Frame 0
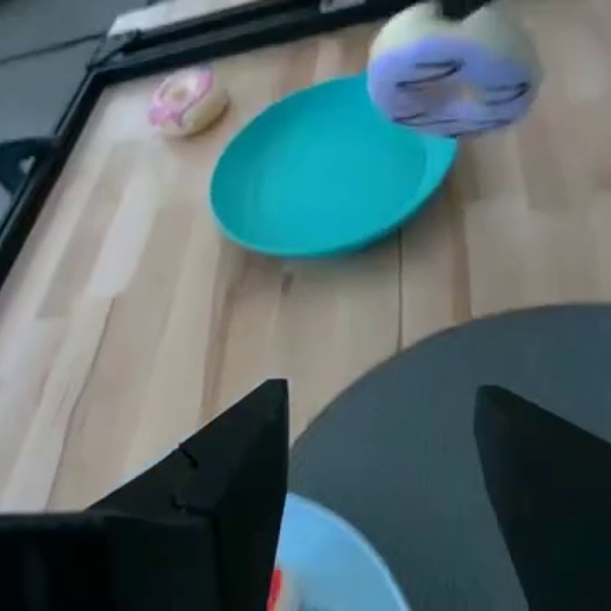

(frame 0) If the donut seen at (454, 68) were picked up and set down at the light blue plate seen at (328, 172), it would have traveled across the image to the left.
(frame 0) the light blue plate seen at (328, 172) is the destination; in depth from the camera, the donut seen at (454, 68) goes farther
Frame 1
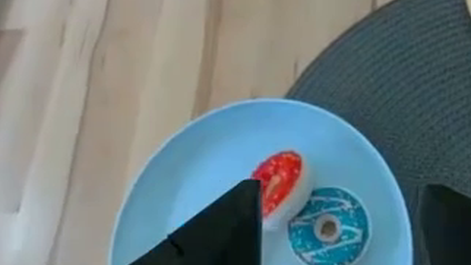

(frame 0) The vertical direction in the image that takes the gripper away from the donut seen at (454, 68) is down.
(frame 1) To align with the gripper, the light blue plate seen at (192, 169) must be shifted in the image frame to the right.
